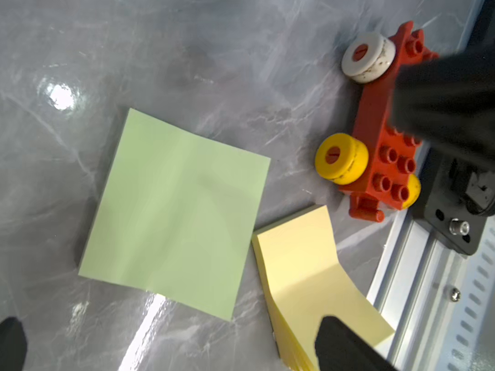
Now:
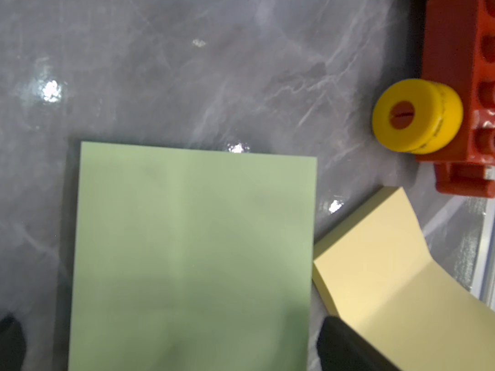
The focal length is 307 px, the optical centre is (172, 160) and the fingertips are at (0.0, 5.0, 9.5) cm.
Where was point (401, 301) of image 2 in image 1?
[311, 283]
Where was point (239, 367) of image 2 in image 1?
[194, 283]
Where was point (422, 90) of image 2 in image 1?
[346, 141]
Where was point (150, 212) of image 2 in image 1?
[160, 165]
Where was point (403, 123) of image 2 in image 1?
[332, 160]
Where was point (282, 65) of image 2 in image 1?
[263, 102]
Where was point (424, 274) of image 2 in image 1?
[331, 271]
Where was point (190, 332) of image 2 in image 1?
[164, 251]
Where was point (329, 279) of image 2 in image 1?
[264, 251]
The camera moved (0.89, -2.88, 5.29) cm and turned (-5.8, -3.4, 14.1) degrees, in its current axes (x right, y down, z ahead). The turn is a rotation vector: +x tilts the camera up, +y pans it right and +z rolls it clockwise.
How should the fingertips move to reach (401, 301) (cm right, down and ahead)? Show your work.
In image 1: (311, 283)
Lens distortion: small
With the camera's turn undone = (311, 283) rotated by (5.8, 3.4, -14.1) degrees = (351, 212)
Disparity in y = 212 - 301 = -89 px
Pixels from centre = 212 - 160 = 52 px
Depth = (focal length * move down - pixels from centre * move ahead) / disparity = (307 * (-2.88) - 52 * 5.29) / (-89) = (-884.16 - 275.08) / (-89) = -1159.24 / (-89) = 13.0 cm
Right of the camera ≈ 9.7 cm
Down from the camera ≈ 5.6 cm
From the fingertips = (right, down, depth) - fingertips = (9.7, 5.6, 13.0) - (0.0, 5.0, 9.5) = (9.7, 0.6, 3.5) cm
If I closed now, would that point be between the fingertips? no
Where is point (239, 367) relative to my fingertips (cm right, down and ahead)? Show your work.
In image 1: (194, 283)
Lens distortion: small
With the camera's turn undone = (194, 283) rotated by (5.8, 3.4, -14.1) degrees = (236, 238)
Disparity in y = 238 - 367 = -129 px
Pixels from centre = 238 - 160 = 78 px
Depth = (focal length * move down - pixels from centre * move ahead) / disparity = (307 * (-2.88) - 78 * 5.29) / (-129) = (-884.16 - 412.62) / (-129) = -1296.78 / (-129) = 10.1 cm
Right of the camera ≈ 2.2 cm
Down from the camera ≈ 6.4 cm
From the fingertips = (right, down, depth) - fingertips = (2.2, 6.4, 10.1) - (0.0, 5.0, 9.5) = (2.2, 1.4, 0.6) cm
If I closed now, would that point be between the fingertips? maybe
